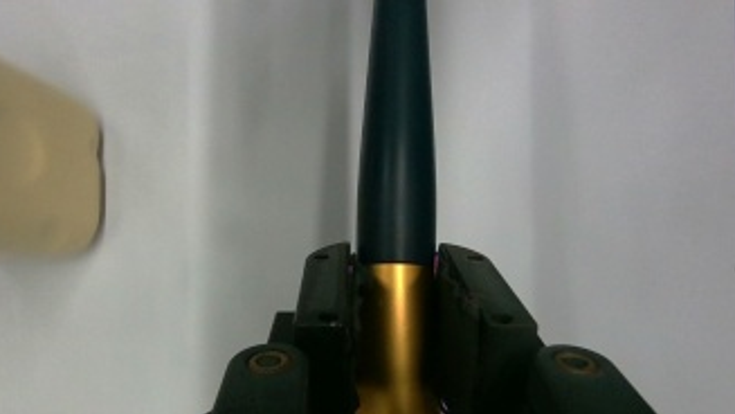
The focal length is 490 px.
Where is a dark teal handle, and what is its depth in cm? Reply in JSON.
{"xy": [394, 136], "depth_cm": 8.7}
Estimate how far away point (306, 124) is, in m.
0.241
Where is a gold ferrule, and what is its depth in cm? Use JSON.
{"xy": [392, 372], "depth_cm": 8.3}
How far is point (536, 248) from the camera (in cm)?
22.0
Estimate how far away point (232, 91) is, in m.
0.249
